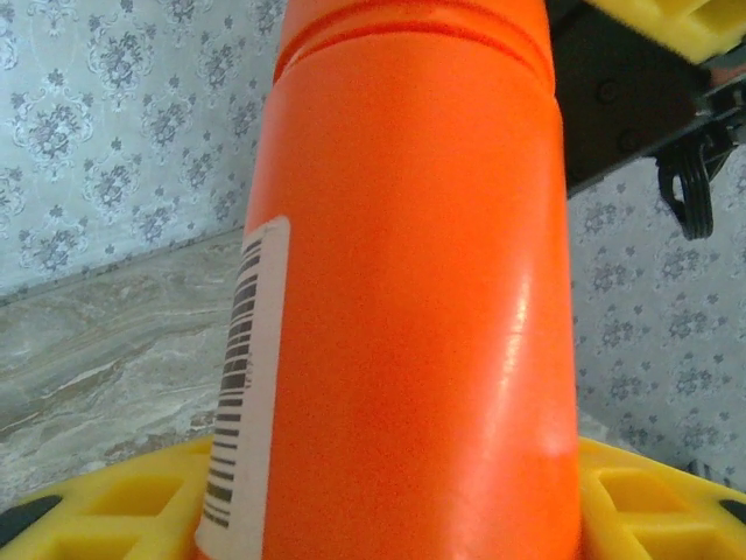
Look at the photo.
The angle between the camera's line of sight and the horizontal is 32 deg.
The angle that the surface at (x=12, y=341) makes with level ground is 0 deg.
